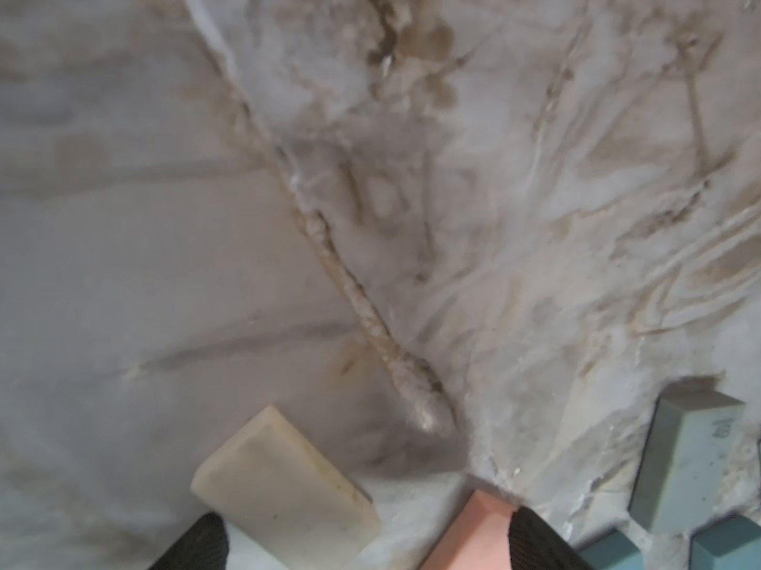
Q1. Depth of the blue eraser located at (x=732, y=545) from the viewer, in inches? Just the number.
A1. 5.2

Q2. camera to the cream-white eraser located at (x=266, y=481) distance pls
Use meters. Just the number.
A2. 0.088

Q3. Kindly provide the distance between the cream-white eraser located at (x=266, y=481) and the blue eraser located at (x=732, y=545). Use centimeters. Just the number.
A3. 17.3

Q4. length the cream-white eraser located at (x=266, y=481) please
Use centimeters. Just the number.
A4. 4.7

